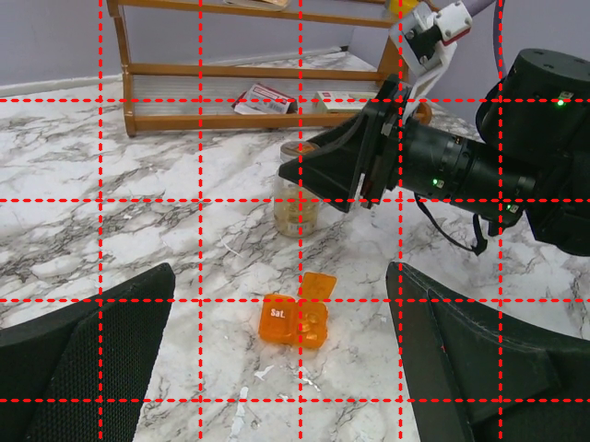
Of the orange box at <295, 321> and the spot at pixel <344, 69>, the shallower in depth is the orange box at <295, 321>.
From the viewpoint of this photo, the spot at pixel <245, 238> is 39.5 cm away.
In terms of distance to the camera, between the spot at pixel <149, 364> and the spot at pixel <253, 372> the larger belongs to the spot at pixel <253, 372>.
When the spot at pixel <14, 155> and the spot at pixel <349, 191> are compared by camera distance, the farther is the spot at pixel <14, 155>.
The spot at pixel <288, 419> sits 27.5 cm from the camera.
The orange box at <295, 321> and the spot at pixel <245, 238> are 12.2 cm apart.
